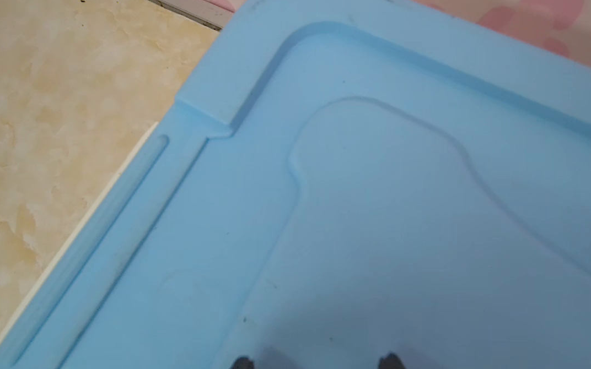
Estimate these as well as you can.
**What's farther from the viewpoint: pixel (213, 319) or pixel (8, 191)? Use a full sentence.**
Of pixel (213, 319) and pixel (8, 191), the camera is farther from pixel (8, 191).

**What depth does the camera see pixel (75, 21) at in centimetres? Roughly is fine. Use a full sentence.**
The distance between the lens and pixel (75, 21) is 38cm.

**How far is pixel (537, 83) from me, looking through this camera in centimetres? Roughly is fine. Use a full sentence.**
Along the camera's viewing axis, pixel (537, 83) is 11cm out.

**Can you estimate how far pixel (8, 191) is from pixel (511, 324) in centimetres? Roughly is fine. Use a full sentence.**
The vector from pixel (511, 324) to pixel (8, 191) has a length of 38cm.

